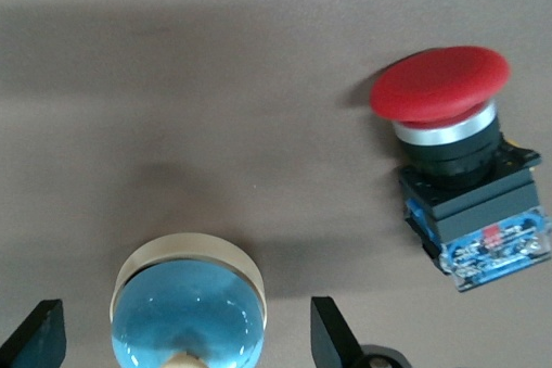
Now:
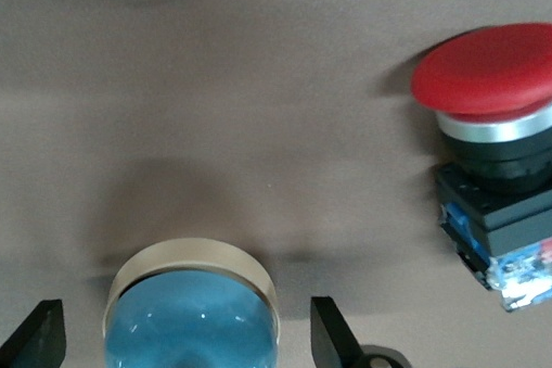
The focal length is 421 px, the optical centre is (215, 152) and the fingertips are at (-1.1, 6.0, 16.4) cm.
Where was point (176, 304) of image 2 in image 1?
[174, 289]
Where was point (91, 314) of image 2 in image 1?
[100, 301]
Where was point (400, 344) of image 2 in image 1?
[377, 328]
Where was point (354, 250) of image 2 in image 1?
[331, 242]
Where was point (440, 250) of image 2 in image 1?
[407, 242]
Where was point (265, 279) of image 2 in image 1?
[252, 268]
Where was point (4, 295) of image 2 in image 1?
[23, 286]
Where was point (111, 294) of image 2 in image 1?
[117, 282]
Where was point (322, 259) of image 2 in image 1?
[303, 251]
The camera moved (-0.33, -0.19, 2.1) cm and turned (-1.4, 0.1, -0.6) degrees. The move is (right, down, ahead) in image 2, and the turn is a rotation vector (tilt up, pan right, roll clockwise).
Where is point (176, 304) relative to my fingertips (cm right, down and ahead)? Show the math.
Same point in image 1: (174, 289)
Lens distortion: small
Corrected for the turn = (174, 289) rotated by (1.4, -0.1, 0.6) degrees = (172, 277)
Parallax in y = 277 - 304 = -27 px
Pixels from centre = 277 - 152 = 125 px
Depth = (focal length × move down - pixels from centre × move ahead) / parallax = (421 × (-0.19) - 125 × 2.1) / (-27) = (-79.99 - 262.5) / (-27) = -342.49 / (-27) = 12.7 cm
Right of the camera = (x - centre x) × depth / focal length = (176 - 215) × 12.7 / 421 = -1.2 cm
Down from the camera = (y - centre y) × depth / focal length = (304 - 152) × 12.7 / 421 = 4.6 cm
Offset = (right, down, depth) - fingertips = (-1.2, 4.6, 12.7) - (-1.1, 6.0, 16.4) = (-0.1, -1.4, -3.7) cm
Is that point where the fingertips would close? maybe
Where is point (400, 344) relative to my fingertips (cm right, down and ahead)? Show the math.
Same point in image 1: (377, 328)
Lens distortion: small
Corrected for the turn = (377, 328) rotated by (1.4, -0.1, 0.6) degrees = (373, 318)
Parallax in x = 373 - 400 = -27 px
Pixels from centre = 373 - 215 = 158 px
Depth = (focal length × move right - pixels from centre × move ahead) / parallax = (421 × (-0.33) - 158 × 2.1) / (-27) = (-138.93 - 331.8) / (-27) = -470.73 / (-27) = 17.4 cm
Right of the camera ≈ 7.8 cm
Down from the camera ≈ 8.0 cm
Offset = (right, down, depth) - fingertips = (7.8, 8.0, 17.4) - (-1.1, 6.0, 16.4) = (8.9, 2.0, 1.0) cm
Is that point where the fingertips would close? no
